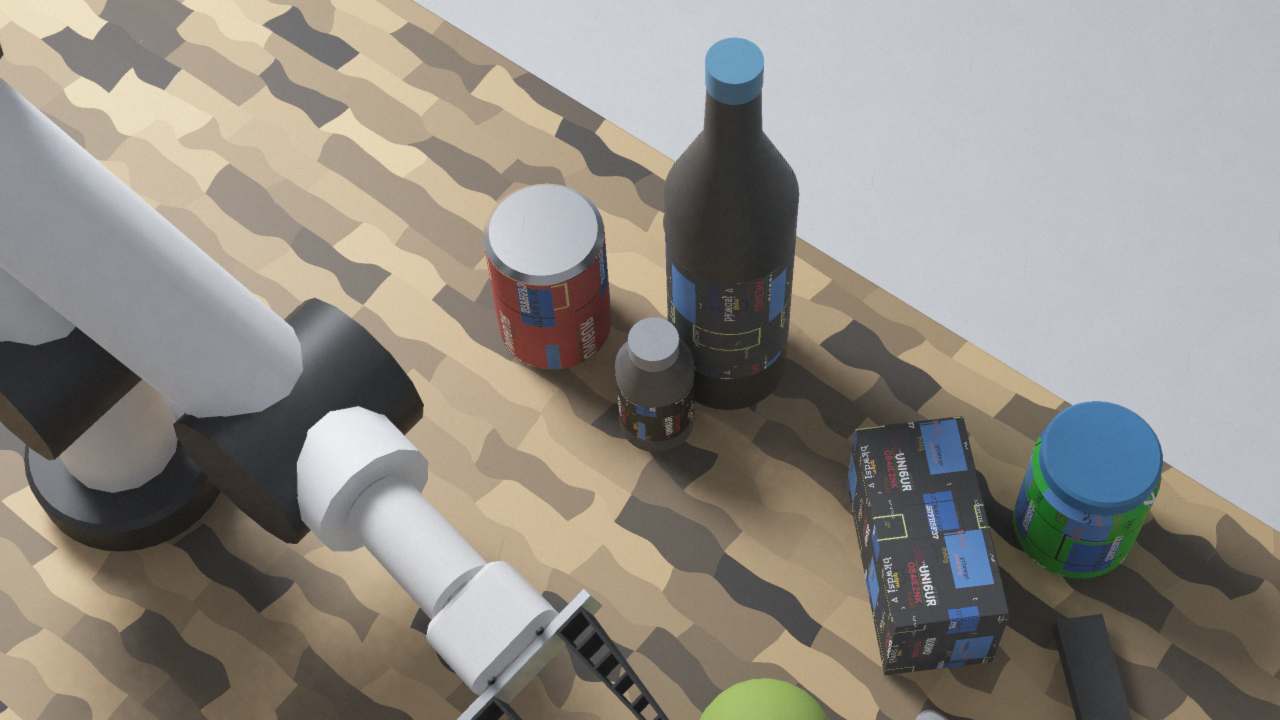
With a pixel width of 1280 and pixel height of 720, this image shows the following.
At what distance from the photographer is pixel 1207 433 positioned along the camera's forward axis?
1.967 m

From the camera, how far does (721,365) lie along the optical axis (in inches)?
44.44

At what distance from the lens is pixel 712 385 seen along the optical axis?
3.783 ft

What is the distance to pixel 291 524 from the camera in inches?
38.52

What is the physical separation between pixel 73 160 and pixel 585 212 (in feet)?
1.070

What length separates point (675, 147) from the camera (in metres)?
2.176

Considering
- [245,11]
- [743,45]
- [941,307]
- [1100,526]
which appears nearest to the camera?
[743,45]

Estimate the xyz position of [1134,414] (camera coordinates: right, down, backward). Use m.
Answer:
(0.282, 0.031, -1.054)

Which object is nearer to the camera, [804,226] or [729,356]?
[729,356]

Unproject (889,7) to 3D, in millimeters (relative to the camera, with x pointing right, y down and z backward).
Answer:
(307, -434, -2274)

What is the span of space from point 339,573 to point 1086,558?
44.8 cm

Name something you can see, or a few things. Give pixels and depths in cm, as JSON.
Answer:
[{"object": "box", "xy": [925, 546], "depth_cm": 104.5}, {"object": "bottle", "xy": [655, 386], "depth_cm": 109.9}]

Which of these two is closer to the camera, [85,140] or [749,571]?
[749,571]

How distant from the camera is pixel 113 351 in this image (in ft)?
3.120

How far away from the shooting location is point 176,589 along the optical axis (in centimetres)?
112.6

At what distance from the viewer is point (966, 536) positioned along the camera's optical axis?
3.437ft

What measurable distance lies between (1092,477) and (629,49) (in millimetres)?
1323

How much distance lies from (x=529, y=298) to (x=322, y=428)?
19.1cm
